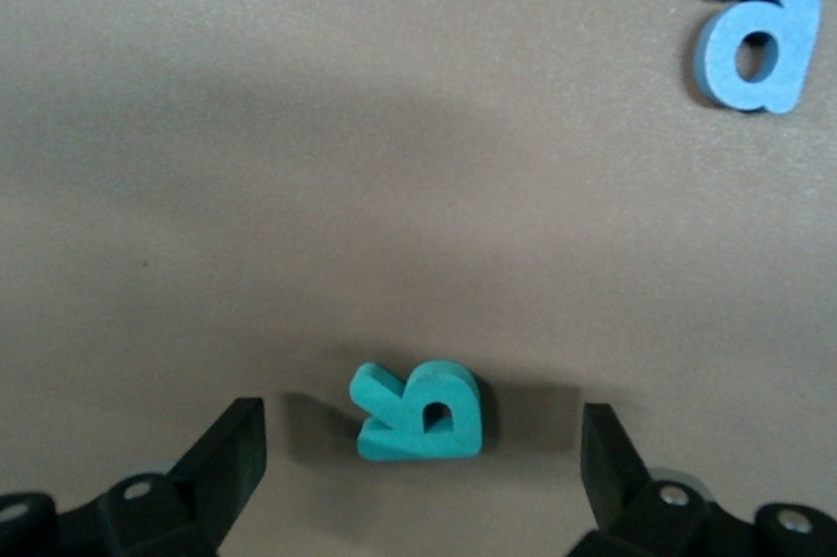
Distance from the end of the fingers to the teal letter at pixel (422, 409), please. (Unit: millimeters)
26 mm
